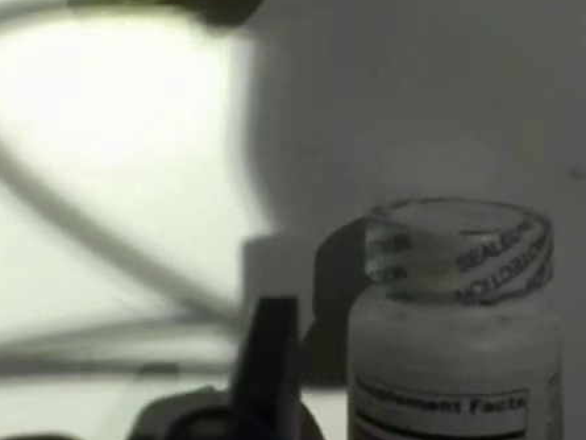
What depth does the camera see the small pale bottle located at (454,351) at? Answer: Approx. 18.3 cm
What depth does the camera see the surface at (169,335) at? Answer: Approx. 23.6 cm
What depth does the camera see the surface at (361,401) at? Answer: Approx. 19.5 cm
